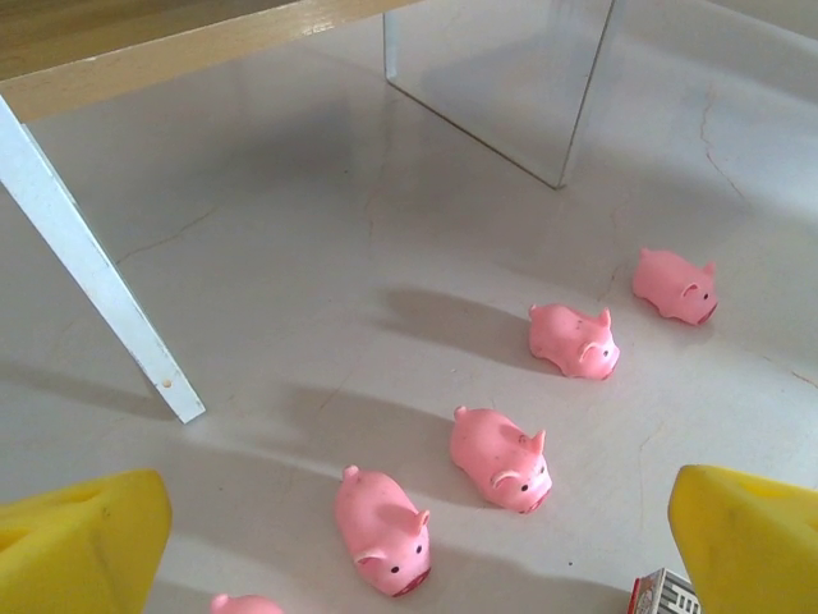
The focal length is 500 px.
Prompt: What's the left-right separation from the fingertips to the white shelf leg near [96, 275]? [millimetres]
Response: Best guess: 108 millimetres to the left.

Prompt: How far forward is the white shelf leg near [96, 275], measured from the fingertips along where the gripper points? [millimetres]
Response: Roughly 86 millimetres.

